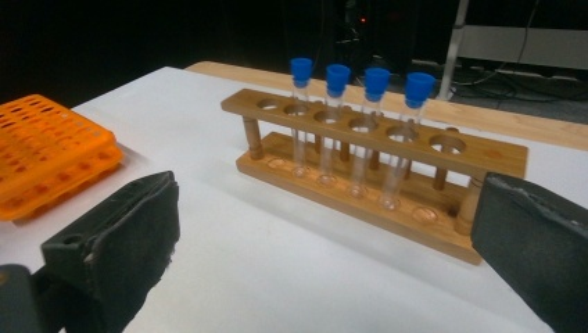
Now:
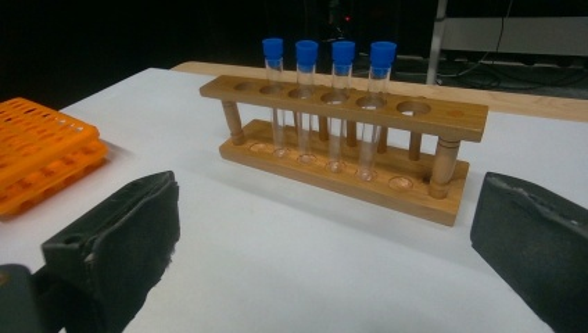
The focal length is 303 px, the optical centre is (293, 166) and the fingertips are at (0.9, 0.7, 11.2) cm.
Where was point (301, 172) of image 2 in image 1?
[321, 195]
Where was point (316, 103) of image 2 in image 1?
[343, 129]
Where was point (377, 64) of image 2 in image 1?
[413, 96]
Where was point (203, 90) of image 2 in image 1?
[224, 105]
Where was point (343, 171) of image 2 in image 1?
[364, 197]
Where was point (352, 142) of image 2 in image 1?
[374, 163]
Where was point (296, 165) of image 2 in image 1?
[315, 187]
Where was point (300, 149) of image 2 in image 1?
[320, 169]
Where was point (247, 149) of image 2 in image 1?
[265, 164]
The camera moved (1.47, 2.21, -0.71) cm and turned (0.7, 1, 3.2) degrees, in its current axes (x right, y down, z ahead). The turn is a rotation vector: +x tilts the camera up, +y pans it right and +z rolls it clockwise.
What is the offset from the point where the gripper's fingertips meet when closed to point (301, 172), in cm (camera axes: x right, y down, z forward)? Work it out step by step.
Match in image 1: (321, 195)
Lens distortion: small
Without the rotation = (321, 195) rotated by (-0.7, -1, -3.2) degrees = (317, 197)
Disparity in y = 197 - 172 = 25 px
Pixels from centre = 197 - 166 = 31 px
Depth = (focal length * move down - pixels from centre * move ahead) / disparity = (303 * 2.21 - 31 * (-0.71)) / 25 = (669.63 - (-22.01)) / 25 = 691.64 / 25 = 27.7 cm
Right of the camera = (x - centre x) * depth / focal length = (301 - 293) * 27.7 / 303 = 0.7 cm
Down from the camera = (y - centre y) * depth / focal length = (172 - 166) * 27.7 / 303 = 0.5 cm
Offset = (right, down, depth) - fingertips = (0.7, 0.5, 27.7) - (0.9, 0.7, 11.2) = (-0.2, -0.2, 16.5) cm
Would the fingertips close on that exact spot? no
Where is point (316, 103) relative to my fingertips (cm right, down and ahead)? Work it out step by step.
Match in image 1: (343, 129)
Lens distortion: small
Without the rotation = (343, 129) rotated by (-0.7, -1, -3.2) degrees = (335, 130)
Disparity in y = 130 - 103 = 27 px
Pixels from centre = 130 - 166 = -36 px
Depth = (focal length * move down - pixels from centre * move ahead) / disparity = (303 * 2.21 - (-36) * (-0.71)) / 27 = (669.63 - 25.56) / 27 = 644.07 / 27 = 23.9 cm
Right of the camera = (x - centre x) * depth / focal length = (316 - 293) * 23.9 / 303 = 1.8 cm
Down from the camera = (y - centre y) * depth / focal length = (103 - 166) * 23.9 / 303 = -5.0 cm
Offset = (right, down, depth) - fingertips = (1.8, -5.0, 23.9) - (0.9, 0.7, 11.2) = (0.9, -5.7, 12.7) cm
Would the fingertips close on that exact spot? no
